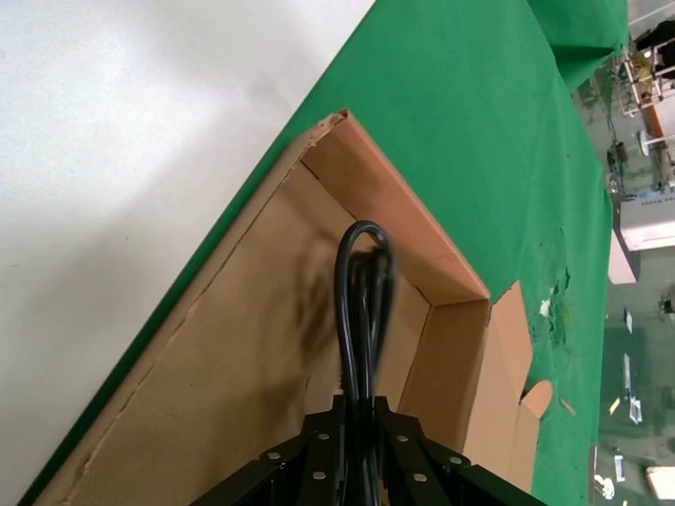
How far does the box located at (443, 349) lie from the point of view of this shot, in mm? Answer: About 302 millimetres.
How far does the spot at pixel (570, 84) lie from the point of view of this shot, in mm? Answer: About 1127 millimetres.
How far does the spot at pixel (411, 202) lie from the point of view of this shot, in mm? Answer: About 255 millimetres.
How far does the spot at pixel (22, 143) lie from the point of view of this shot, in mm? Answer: About 158 millimetres.
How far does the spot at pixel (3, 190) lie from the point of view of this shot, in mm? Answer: About 151 millimetres.
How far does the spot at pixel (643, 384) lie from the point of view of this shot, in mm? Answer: About 3454 millimetres.
